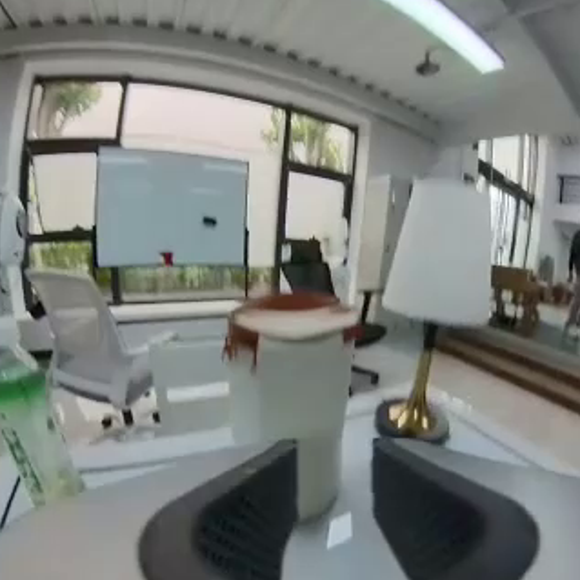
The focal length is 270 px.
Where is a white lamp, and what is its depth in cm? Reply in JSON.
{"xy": [440, 270], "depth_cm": 33.0}
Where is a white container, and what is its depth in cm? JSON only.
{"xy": [291, 344], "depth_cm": 21.5}
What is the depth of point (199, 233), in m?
2.07
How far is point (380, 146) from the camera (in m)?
3.13
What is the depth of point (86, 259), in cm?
211.4
